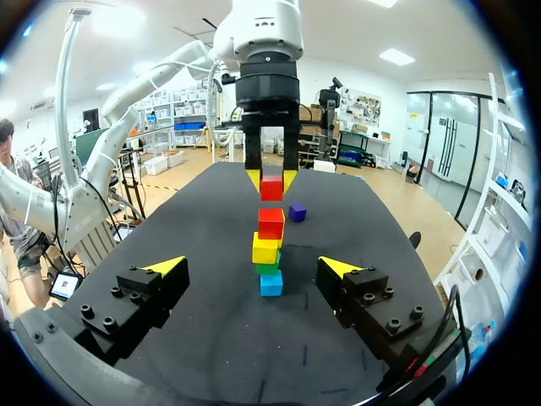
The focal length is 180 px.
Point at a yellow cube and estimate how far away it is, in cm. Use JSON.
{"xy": [264, 249], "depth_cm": 21.1}
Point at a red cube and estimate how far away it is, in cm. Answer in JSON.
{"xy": [271, 217], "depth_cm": 21.6}
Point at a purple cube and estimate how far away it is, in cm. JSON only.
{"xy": [297, 211], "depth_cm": 40.1}
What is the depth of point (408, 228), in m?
1.631
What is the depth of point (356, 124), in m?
3.957
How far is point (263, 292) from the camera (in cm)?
23.0
